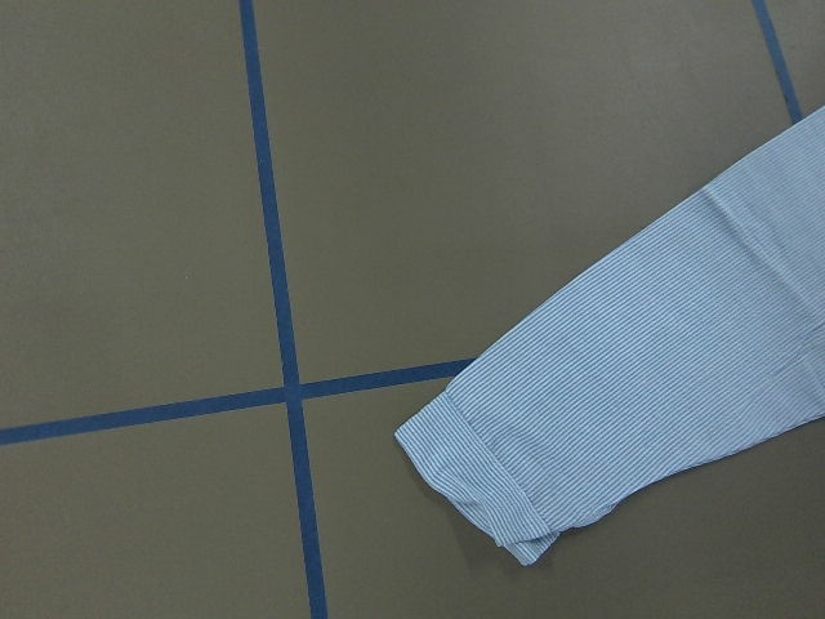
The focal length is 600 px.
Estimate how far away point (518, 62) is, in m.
0.447
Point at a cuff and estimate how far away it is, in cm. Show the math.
Position in the image: (445, 450)
Opposite edges: (417, 414), (534, 560)
Size in the image = √((534 - 417)² + (560 - 414)²) = 187 px
True size ≈ 11.3 cm
Distance from the camera = focal length × true size / size in the image = 600 × 11.3 / 187 = 36.3 cm
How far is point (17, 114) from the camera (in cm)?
41.3
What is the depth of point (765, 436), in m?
0.395
